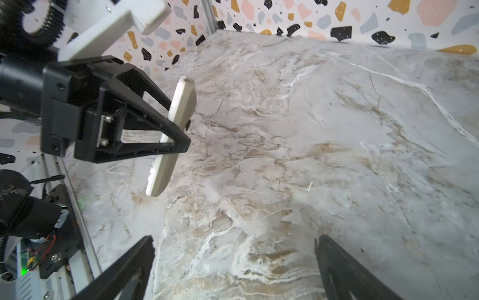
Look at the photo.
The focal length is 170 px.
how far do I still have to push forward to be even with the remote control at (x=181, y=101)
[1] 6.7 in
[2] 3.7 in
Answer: [2]
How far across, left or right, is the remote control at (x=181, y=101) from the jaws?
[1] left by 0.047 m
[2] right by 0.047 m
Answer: [1]
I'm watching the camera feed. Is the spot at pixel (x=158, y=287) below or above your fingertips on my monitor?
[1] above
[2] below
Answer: [2]
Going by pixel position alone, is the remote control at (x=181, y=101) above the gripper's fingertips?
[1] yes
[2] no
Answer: [1]
